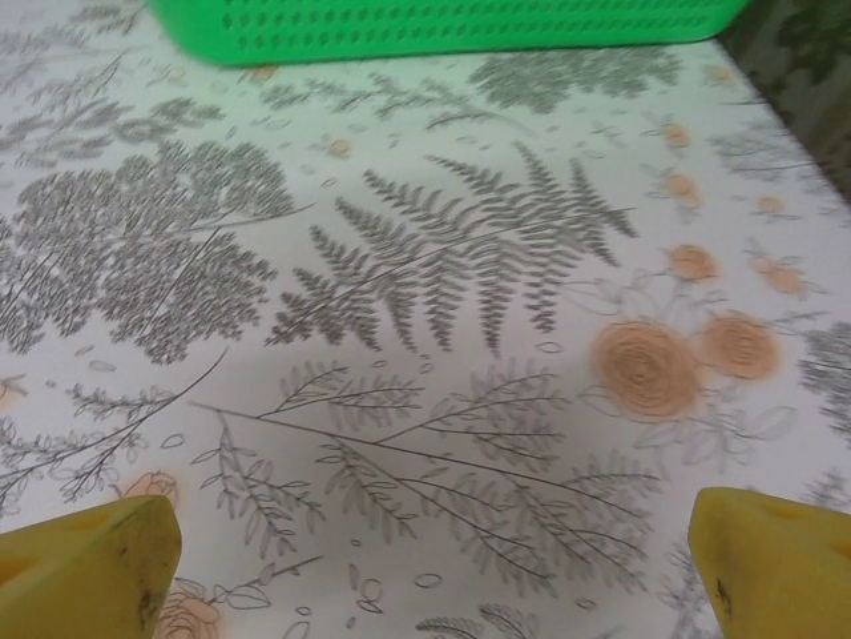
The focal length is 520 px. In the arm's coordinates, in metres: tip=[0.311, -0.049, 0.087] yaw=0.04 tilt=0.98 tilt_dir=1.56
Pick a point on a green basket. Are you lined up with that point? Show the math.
Green basket: pixel (226, 32)
Going straight down, the gripper lands at: (419, 562)
Error right in the image ≈ -0.086 m
Error up in the image ≈ 0.211 m
Image right, in the arm's axes = (cos(yaw), sin(yaw)) = (cos(0.04), sin(0.04)) = (0.999, 0.040)
Image up, in the arm's axes = (-sin(yaw), cos(yaw)) = (-0.040, 0.999)
Move = error right × image right + error up × image up = -0.086 × (0.999, 0.040) + 0.211 × (-0.040, 0.999) = (-0.094, 0.207) m
Target = tip + move = (0.311, -0.049) + (-0.094, 0.207) = (0.217, 0.158) m
Length of the move = √((-0.094)² + 0.207²) = 0.227 m
Lined up (within 0.02 m)? 0.227 ≥ 0.02, so no
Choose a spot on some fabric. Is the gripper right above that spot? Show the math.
Fabric: pixel (432, 326)
Going straight down, the gripper lands at: (419, 562)
Error right in the image ≈ 0.005 m
Error up in the image ≈ 0.080 m
Image right, in the arm's axes = (cos(yaw), sin(yaw)) = (cos(0.04), sin(0.04)) = (0.999, 0.040)
Image up, in the arm's axes = (-sin(yaw), cos(yaw)) = (-0.040, 0.999)
Move = error right × image right + error up × image up = 0.005 × (0.999, 0.040) + 0.080 × (-0.040, 0.999) = (0.002, 0.080) m
Target = tip + move = (0.311, -0.049) + (0.002, 0.080) = (0.313, 0.031) m
Length of the move = √(0.002² + 0.080²) = 0.080 m
Lined up (within 0.02 m)? 0.080 ≥ 0.02, so no
